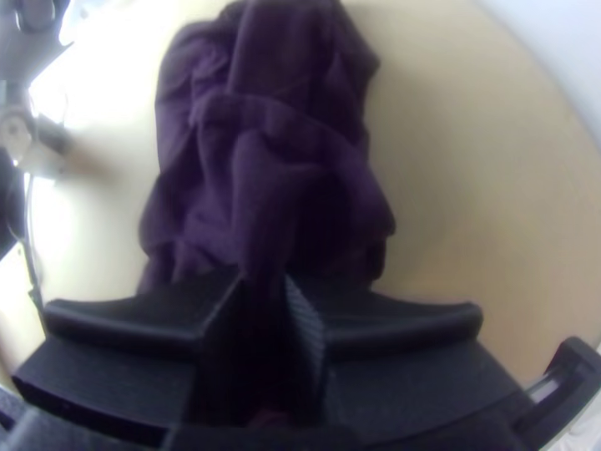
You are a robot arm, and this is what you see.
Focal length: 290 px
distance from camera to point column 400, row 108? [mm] 260 mm.
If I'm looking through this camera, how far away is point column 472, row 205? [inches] 9.3 in.
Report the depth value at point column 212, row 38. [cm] 22.9 cm.
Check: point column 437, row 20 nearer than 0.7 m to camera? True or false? True.
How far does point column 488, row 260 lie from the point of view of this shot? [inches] 8.9 in.
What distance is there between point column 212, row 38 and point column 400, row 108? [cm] 20.2 cm.
